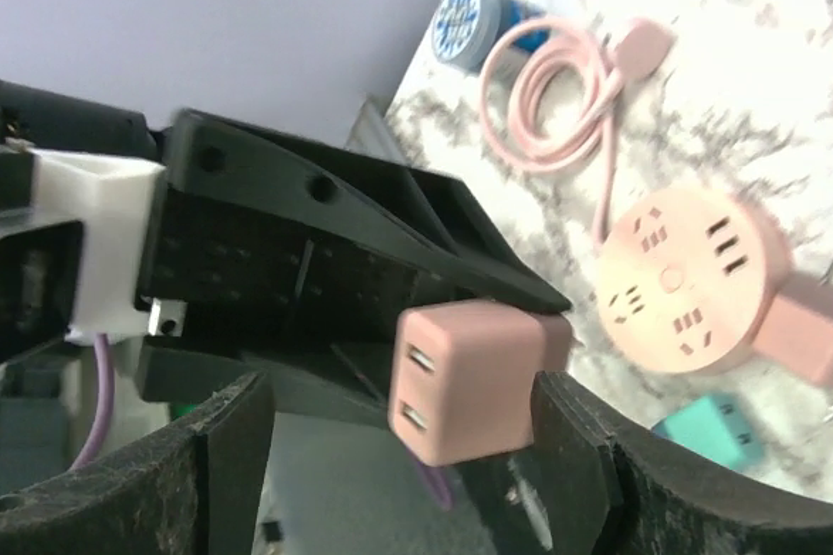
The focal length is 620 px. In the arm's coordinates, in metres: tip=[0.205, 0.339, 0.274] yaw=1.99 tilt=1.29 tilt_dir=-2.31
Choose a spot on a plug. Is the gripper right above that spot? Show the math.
Plug: at (476, 345)
Spot straight below the gripper: (464, 385)
Offset right in the image ≈ 0.004 m
Offset up in the image ≈ 0.010 m
Image right, in the arm's axes = (cos(yaw), sin(yaw)) = (cos(1.99), sin(1.99)) = (-0.407, 0.913)
Image up, in the arm's axes = (-sin(yaw), cos(yaw)) = (-0.913, -0.407)
Move = offset right × image right + offset up × image up = 0.004 × (-0.407, 0.913) + 0.010 × (-0.913, -0.407) = (-0.011, 0.000) m
New position = tip + move = (0.205, 0.339) + (-0.011, 0.000) = (0.194, 0.339) m
Length of the move = √((-0.011)² + 0.000²) = 0.011 m
Lined up (within 0.02 m)? 0.011 < 0.02, so yes
